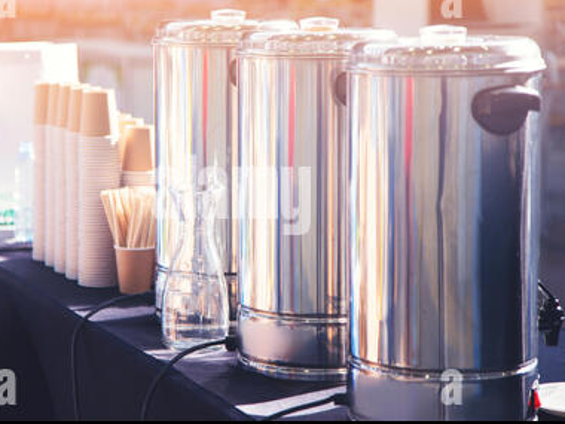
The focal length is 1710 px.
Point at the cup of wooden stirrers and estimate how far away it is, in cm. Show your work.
Pixel: (133, 235)
Edges: (128, 188), (137, 292)
Apparent size = √((137 − 128)² + (292 − 188)²) = 104 px
Physical size ≈ 17.6 cm
Depth = focal length × physical size ÷ apparent size = 1710 × 17.6 ÷ 104 = 289.4 cm
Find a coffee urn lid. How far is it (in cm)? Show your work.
Pixel: (449, 54)
Edges: (351, 54), (540, 52)
Apparent size = √((540 − 351)² + (54 − 52)²) = 189 px
Physical size ≈ 23.4 cm
Depth = focal length × physical size ÷ apparent size = 1710 × 23.4 ÷ 189 = 211.7 cm
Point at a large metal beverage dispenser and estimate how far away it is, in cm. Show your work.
Pixel: (445, 226)
Edges: (439, 417), (448, 27)
Apparent size = √((448 − 439)² + (417 − 27)²) = 390 px
Physical size ≈ 48.7 cm
Depth = focal length × physical size ÷ apparent size = 1710 × 48.7 ÷ 390 = 213.5 cm
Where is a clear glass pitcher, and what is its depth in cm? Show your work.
Pixel: (195, 272)
Edges: (192, 345), (198, 186)
Apparent size = √((198 − 192)² + (345 − 186)²) = 159 px
Physical size ≈ 23.7 cm
Depth = focal length × physical size ÷ apparent size = 1710 × 23.7 ÷ 159 = 254.9 cm
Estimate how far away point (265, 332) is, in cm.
239.2
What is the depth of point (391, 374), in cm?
216.1
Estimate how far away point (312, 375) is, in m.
2.380
